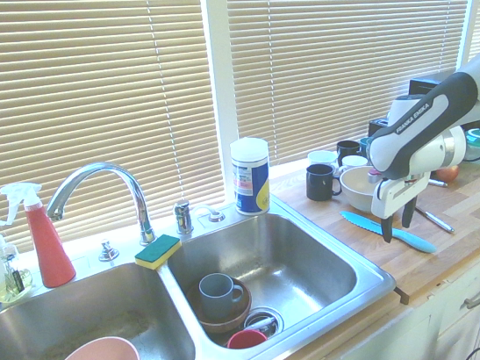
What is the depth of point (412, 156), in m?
0.59
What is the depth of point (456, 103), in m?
0.48
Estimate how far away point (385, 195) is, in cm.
73.2
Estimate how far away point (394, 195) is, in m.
0.76
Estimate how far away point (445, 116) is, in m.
0.50
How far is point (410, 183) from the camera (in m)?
0.77
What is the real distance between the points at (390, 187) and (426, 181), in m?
0.17
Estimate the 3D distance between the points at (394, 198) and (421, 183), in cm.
12.0
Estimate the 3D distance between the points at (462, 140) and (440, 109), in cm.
16.5
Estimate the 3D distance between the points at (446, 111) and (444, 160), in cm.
16.6
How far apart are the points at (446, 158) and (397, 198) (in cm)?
16.8
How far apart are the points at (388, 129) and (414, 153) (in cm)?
6.2
